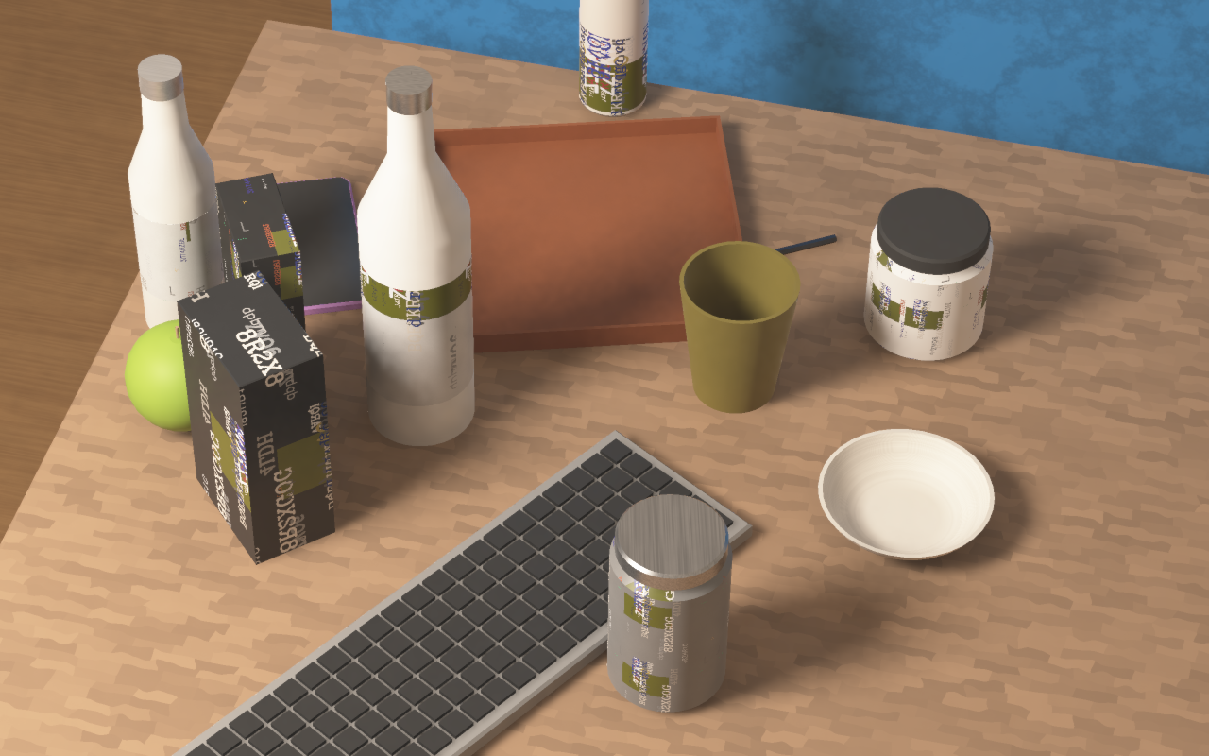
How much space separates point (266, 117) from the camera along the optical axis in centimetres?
250.1

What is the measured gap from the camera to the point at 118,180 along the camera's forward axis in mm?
3770

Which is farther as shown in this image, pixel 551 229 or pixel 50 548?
pixel 551 229

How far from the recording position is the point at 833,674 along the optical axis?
6.915 feet

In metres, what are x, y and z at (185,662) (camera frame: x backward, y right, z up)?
(-2.107, -0.276, -0.188)

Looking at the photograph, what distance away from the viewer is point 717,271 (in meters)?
2.266

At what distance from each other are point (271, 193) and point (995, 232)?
576 mm

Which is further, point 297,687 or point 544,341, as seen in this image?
point 544,341

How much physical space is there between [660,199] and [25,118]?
160.5 cm

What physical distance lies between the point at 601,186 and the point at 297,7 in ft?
5.379

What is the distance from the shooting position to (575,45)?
2778mm

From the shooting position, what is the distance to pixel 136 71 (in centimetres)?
391.3

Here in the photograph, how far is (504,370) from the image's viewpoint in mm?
2305

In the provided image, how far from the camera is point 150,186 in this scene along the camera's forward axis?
2223 millimetres

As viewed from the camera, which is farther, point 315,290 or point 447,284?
point 315,290

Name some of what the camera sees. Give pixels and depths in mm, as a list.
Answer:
- jar (928,274): 2257 mm
- tray (587,227): 2411 mm

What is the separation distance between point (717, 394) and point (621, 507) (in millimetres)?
129

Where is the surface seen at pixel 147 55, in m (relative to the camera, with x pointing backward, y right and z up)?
(-3.935, -0.562, 0.397)
